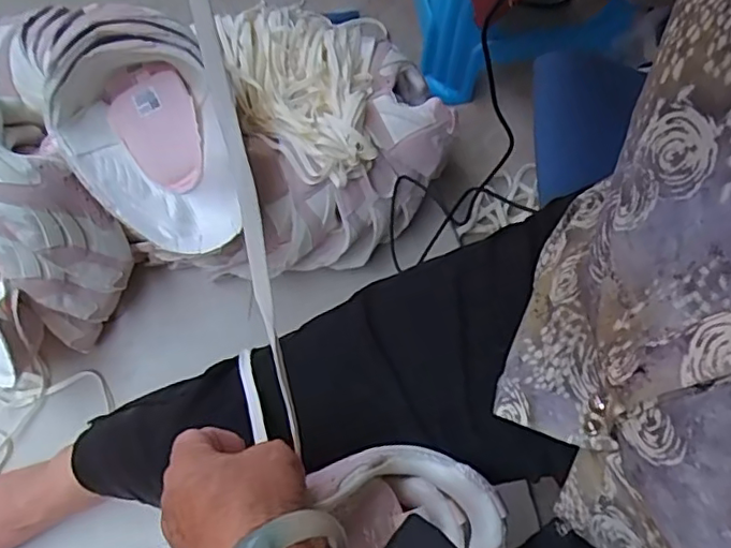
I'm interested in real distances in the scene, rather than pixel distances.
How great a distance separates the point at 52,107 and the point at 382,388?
0.461 meters

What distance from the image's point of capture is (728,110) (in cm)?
22.0

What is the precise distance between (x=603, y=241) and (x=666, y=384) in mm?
90

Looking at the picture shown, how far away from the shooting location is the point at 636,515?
0.298 meters

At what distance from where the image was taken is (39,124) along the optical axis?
0.672 metres

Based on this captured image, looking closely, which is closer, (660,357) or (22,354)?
(660,357)

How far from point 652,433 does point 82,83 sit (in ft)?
1.960

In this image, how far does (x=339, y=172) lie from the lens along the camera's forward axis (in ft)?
2.240

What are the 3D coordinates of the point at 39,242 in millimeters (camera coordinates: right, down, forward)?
(-330, -33, 642)

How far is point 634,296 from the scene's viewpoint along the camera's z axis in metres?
0.253

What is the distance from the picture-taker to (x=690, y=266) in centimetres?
23.0

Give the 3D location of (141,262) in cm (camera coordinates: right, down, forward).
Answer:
(-28.6, -1.6, 80.6)

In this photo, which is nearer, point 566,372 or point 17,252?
point 566,372

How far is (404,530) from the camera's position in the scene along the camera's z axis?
275 millimetres

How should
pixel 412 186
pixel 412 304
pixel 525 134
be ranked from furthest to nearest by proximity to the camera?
pixel 525 134, pixel 412 186, pixel 412 304

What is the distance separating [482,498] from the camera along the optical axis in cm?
36.1

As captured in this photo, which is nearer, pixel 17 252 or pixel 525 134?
pixel 17 252

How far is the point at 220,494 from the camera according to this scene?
272 mm

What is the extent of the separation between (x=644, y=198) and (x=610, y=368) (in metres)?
0.072

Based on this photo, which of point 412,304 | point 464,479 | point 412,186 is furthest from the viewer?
point 412,186

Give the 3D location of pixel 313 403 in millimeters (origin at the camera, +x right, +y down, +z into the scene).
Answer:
(-31, 80, 389)

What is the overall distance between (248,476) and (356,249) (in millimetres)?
500

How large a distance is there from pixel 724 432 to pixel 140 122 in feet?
1.990
